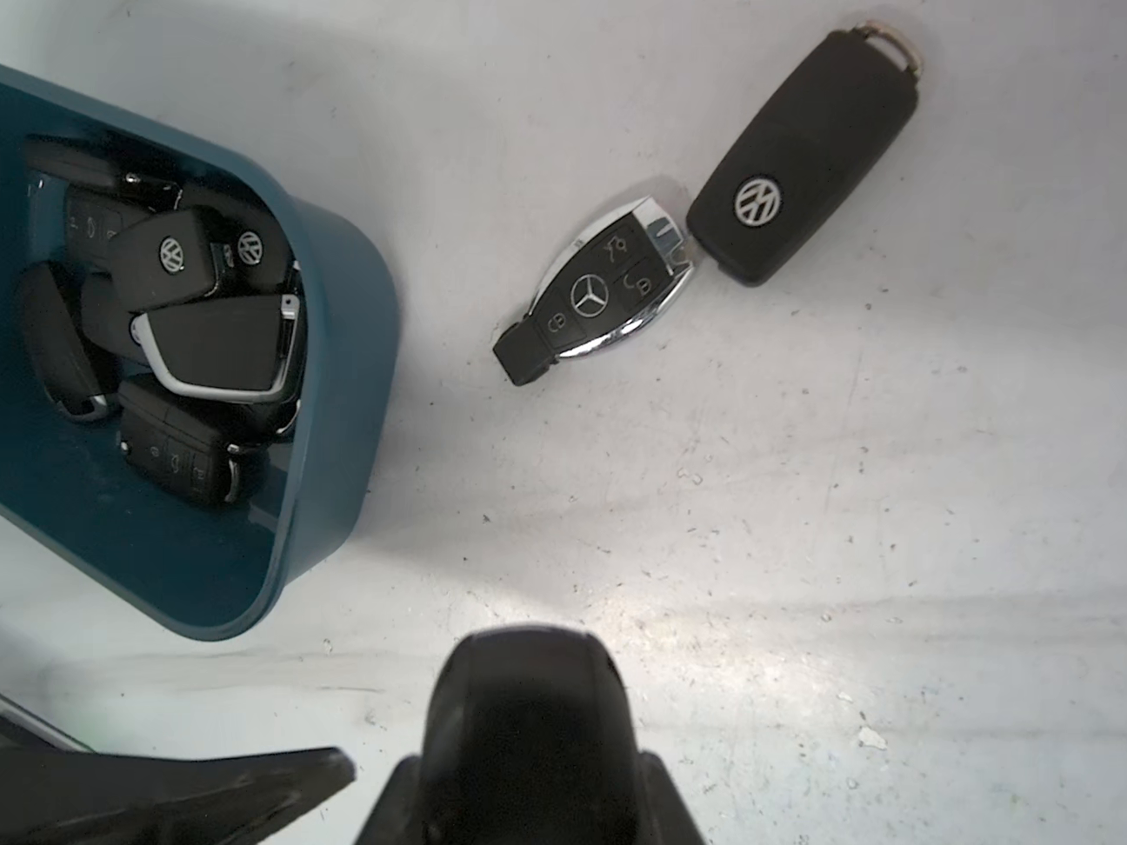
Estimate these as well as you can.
Camera distance of the black VW fob in inches? Number only.
6.6

depth of the black car key
Answer in inches. Number only.
7.8

Does the black VW fob stretch wider than 3 inches?
No.

Estimate depth: the storage box. Answer in inches. Number only.
7.9

Kindly provide the distance between the black car key @ (588, 298) and the storage box @ (341, 402). Answer in inches. Number only.
3.5

